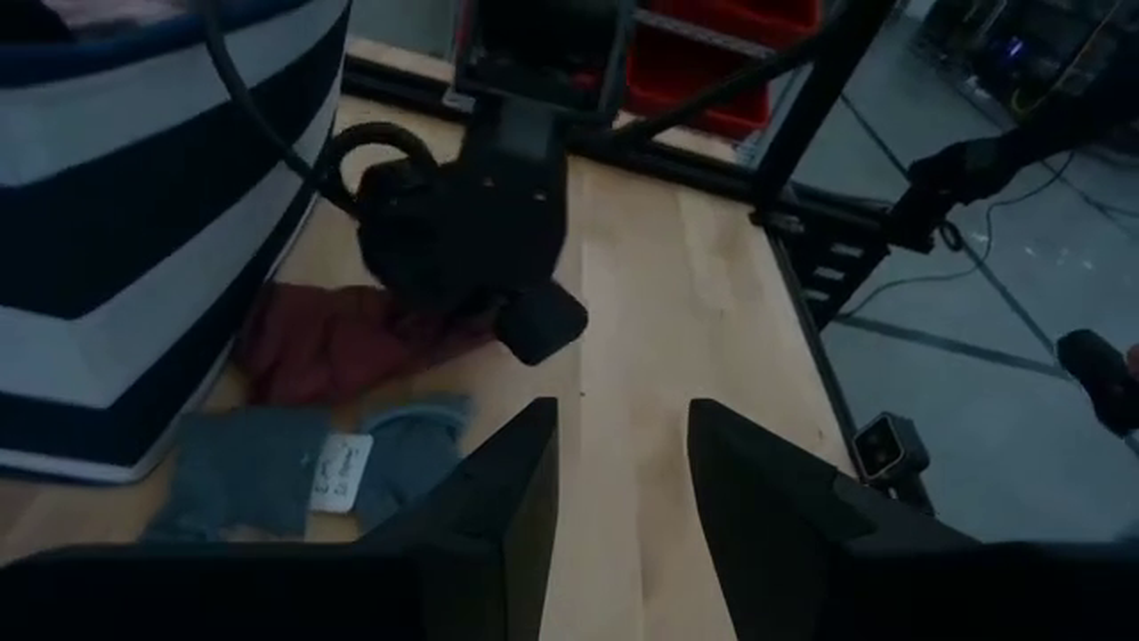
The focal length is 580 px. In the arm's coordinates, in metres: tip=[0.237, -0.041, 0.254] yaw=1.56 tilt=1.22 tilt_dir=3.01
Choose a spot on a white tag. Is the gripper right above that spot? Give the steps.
White tag: at (342, 463)
Where the gripper would land: below the picture
Gap right in the picture ≈ -0.084 m
Gap up in the picture ≈ 0.141 m
Picture right, in the arm's axes = (cos(yaw), sin(yaw)) = (cos(1.56), sin(1.56)) = (0.011, 1.000)
Picture up, in the arm's axes = (-sin(yaw), cos(yaw)) = (-1.000, 0.011)
Move = gap right * picture right + gap up * picture up = -0.084 * (0.011, 1.000) + 0.141 * (-1.000, 0.011) = (-0.142, -0.082) m
Target = tip + move = (0.237, -0.041) + (-0.142, -0.082) = (0.095, -0.123) m
Distance to move = sqrt((-0.142)^2 + (-0.082)^2) = 0.164 m
Lined up (within 0.02 m)? 0.164 >= 0.02, so no
